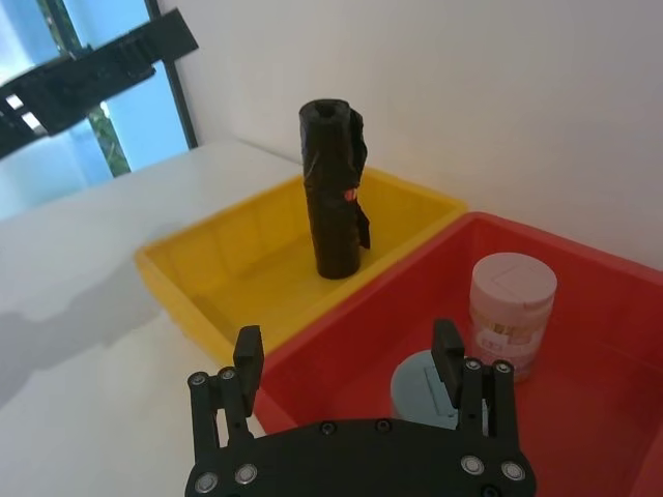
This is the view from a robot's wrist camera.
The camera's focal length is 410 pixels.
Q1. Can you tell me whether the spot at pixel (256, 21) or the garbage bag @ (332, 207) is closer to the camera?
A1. the garbage bag @ (332, 207)

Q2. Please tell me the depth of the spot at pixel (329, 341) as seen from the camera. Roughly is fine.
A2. roughly 26 centimetres

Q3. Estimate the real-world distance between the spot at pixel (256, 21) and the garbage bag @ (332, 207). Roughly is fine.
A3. roughly 35 centimetres

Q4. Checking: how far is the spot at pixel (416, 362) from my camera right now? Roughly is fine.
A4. roughly 20 centimetres

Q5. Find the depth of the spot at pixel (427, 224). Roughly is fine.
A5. roughly 37 centimetres

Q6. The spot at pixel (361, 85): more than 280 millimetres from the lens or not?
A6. yes

